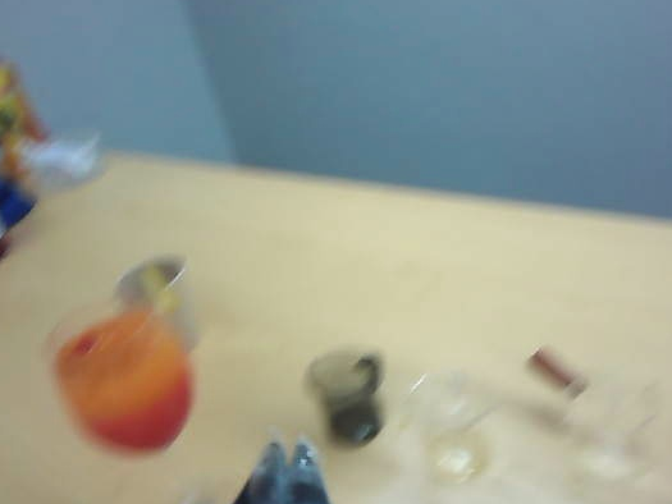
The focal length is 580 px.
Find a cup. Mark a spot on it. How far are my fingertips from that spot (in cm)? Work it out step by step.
Where the fingertips would meet: at (290, 454), depth ≈ 9.6 cm
Cup: at (344, 378), depth ≈ 50.8 cm
Forward = object depth - fingertip depth = 50.8 - 9.6 = 41.2 cm
Right of the fingertips ≈ 0.9 cm
Down from the fingertips ≈ 9.3 cm
Total distance = √(forward² + right² + down²) = √(41.2² + 0.9² + 9.3²) = 42.2 cm
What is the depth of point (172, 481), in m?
0.496
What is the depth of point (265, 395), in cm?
56.5
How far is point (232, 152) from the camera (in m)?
2.480
